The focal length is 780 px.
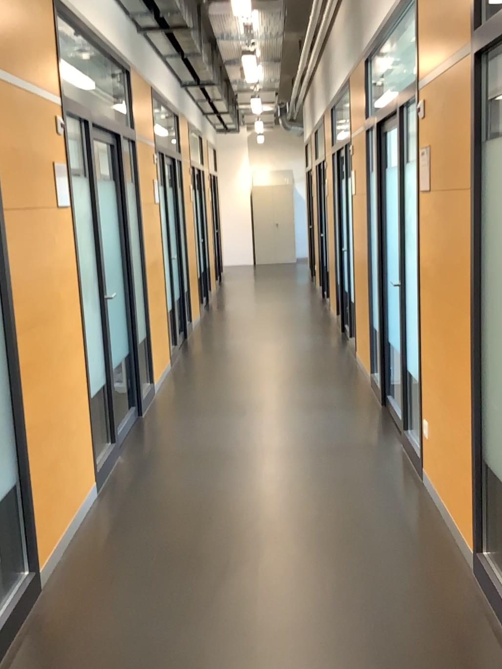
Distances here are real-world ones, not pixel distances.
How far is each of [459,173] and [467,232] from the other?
240 mm

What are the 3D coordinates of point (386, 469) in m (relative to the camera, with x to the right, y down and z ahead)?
(0.79, 0.79, 4.53)

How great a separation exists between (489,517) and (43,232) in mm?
2293

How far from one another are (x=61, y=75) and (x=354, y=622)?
9.59ft

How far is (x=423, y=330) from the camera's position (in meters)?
3.61

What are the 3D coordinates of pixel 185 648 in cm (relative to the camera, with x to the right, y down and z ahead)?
(-23, 112, 280)

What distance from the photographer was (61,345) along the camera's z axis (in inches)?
148

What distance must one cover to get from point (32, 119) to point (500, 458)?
234cm

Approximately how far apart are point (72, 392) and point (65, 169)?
3.65 ft

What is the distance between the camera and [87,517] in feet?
13.2

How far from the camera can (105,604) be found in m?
3.14

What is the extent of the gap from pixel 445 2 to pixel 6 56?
178cm

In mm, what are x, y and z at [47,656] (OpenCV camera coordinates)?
(-724, 1143, 2811)

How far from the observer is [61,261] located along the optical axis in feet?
12.4

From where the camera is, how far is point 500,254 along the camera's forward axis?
2.66 meters

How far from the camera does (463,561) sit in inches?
131

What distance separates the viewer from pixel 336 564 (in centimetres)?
337

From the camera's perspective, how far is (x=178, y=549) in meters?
3.59
